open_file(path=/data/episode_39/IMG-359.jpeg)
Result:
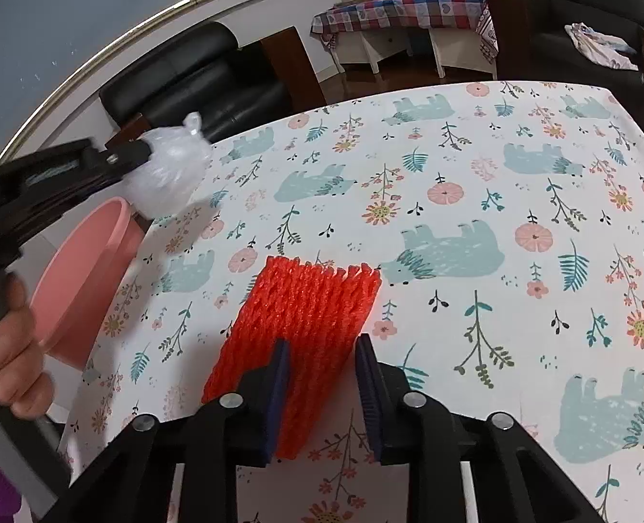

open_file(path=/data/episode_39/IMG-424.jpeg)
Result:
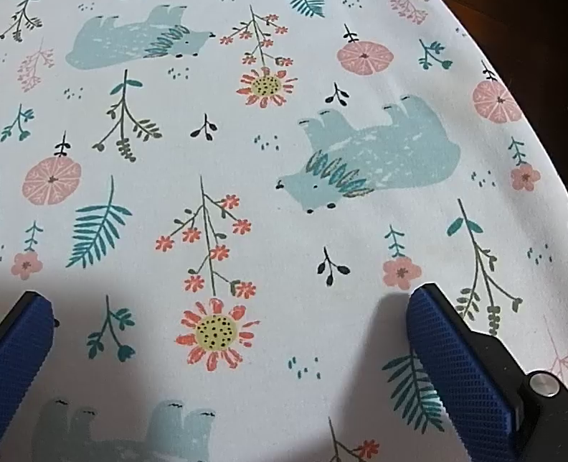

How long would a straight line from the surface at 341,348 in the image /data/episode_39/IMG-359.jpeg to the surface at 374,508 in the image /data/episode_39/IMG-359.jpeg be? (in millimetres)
72 mm

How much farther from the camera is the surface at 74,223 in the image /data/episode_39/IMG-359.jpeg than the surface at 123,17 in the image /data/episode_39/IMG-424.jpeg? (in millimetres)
1195 mm

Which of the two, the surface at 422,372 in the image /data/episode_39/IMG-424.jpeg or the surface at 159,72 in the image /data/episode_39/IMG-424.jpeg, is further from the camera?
the surface at 159,72 in the image /data/episode_39/IMG-424.jpeg

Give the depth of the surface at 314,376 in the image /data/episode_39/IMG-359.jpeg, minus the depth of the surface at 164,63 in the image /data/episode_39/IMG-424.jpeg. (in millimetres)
-43 mm

